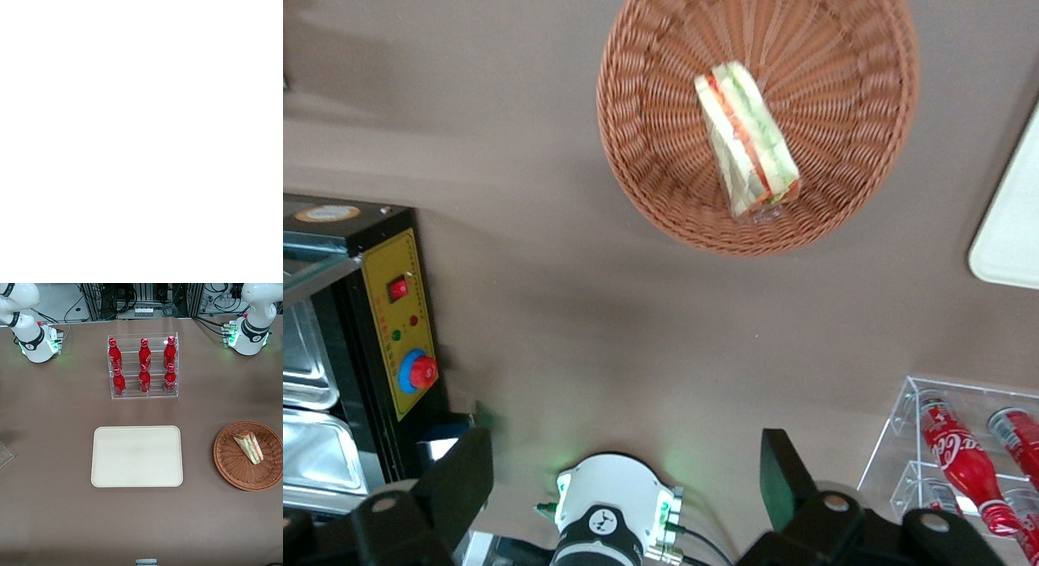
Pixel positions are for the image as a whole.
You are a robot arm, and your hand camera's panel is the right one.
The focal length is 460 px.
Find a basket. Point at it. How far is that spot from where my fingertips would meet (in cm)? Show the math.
Where the fingertips would meet: at (629, 436), depth ≈ 16.3 cm
Basket: at (673, 200), depth ≈ 49.9 cm
Ahead = object depth − fingertip depth = 49.9 − 16.3 = 33.6 cm
Right of the fingertips ≈ 2.2 cm
Down from the fingertips ≈ -14.9 cm
Total distance = √(ahead² + right² + down²) = √(33.6² + 2.2² + (-14.9)²) = 36.8 cm
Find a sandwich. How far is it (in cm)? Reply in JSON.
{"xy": [745, 144], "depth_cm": 40.4}
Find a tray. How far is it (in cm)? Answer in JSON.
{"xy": [1009, 243], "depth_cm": 50.6}
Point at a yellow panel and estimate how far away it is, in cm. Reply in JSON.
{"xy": [406, 342], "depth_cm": 57.1}
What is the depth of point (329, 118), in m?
0.528
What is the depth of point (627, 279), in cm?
57.7
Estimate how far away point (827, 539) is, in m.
0.092
